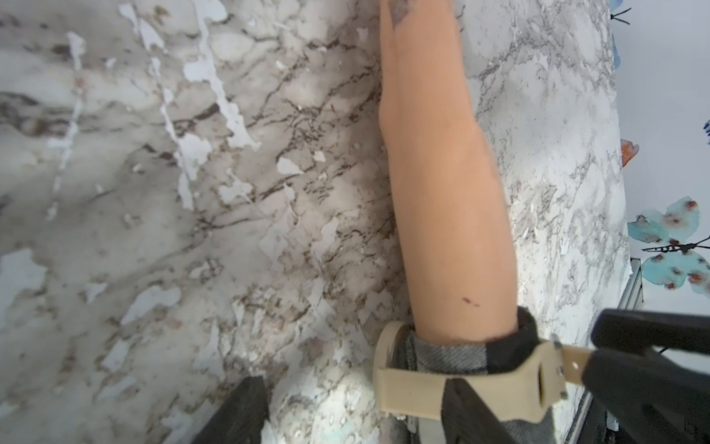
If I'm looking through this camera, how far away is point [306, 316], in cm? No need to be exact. 11 centimeters.
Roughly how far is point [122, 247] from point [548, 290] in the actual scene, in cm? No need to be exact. 29 centimeters.
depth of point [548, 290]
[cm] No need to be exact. 27 centimeters.
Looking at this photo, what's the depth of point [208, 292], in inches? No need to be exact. 4 inches.
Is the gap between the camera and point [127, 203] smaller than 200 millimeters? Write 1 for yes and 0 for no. 1
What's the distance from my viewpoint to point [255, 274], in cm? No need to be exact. 10 centimeters.
